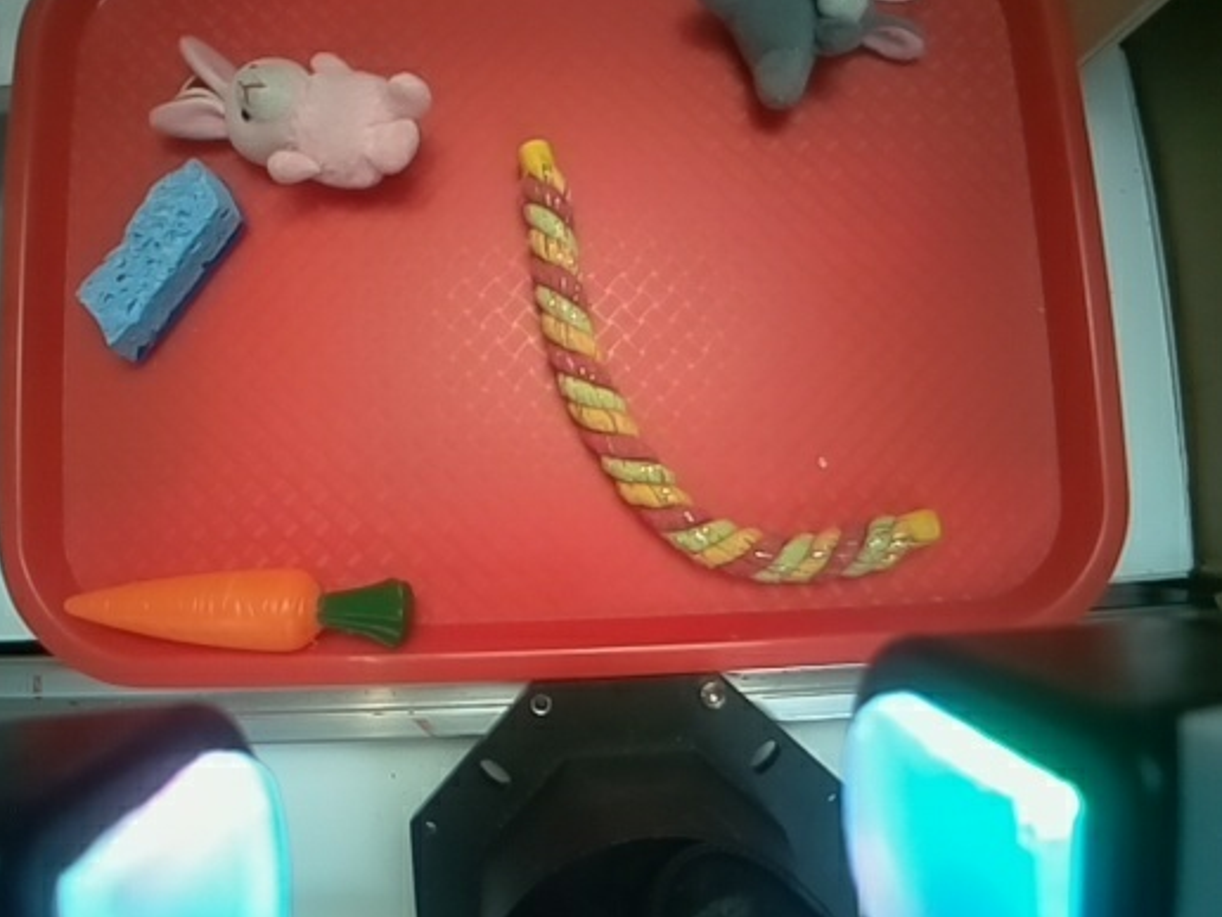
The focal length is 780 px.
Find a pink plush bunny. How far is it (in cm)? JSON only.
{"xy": [292, 117], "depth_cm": 27.3}
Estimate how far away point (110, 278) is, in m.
0.268
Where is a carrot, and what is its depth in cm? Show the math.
Position in the image: (230, 610)
Opposite edges: (239, 572), (239, 648)
Span in the image = 648 − 572 = 76 px
Actual span ≈ 2.5 cm
Distance from the camera = focal length × actual span ÷ span in the image = 780 × 2.5 ÷ 76 = 25.7 cm
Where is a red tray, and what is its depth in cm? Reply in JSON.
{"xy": [920, 228], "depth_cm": 28.6}
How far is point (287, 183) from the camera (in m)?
0.284
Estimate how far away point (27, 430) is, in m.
0.266
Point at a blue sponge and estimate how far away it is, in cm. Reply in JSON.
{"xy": [159, 259], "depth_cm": 26.8}
